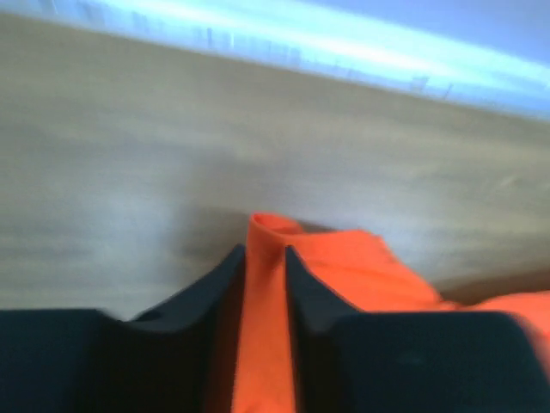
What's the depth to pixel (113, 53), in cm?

Pixel (113, 53) sits about 22.9 centimeters away.

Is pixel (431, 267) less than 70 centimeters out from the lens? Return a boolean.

true

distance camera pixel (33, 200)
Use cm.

About 21.6 centimeters from the camera.

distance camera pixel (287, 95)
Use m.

Around 0.259 meters.

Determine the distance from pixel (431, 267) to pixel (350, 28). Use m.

0.205 meters

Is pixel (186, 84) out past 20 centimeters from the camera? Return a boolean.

true

